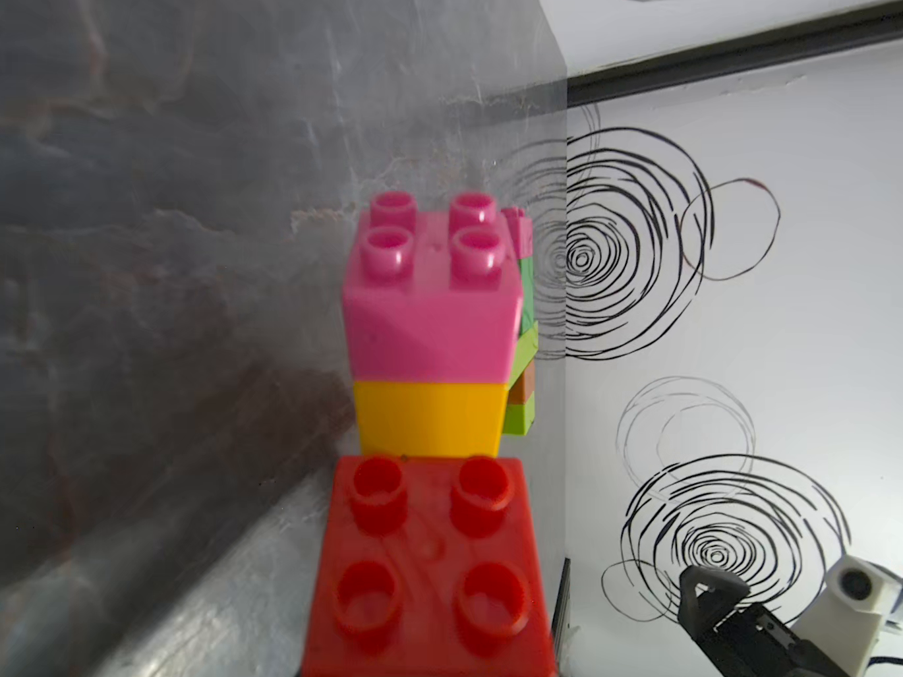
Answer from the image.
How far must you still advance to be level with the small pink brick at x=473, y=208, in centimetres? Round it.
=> 3
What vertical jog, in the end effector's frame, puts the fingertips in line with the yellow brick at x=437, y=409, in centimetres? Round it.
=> 4 up
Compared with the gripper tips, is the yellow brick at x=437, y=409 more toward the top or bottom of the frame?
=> top
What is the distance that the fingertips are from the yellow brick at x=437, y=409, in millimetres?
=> 47
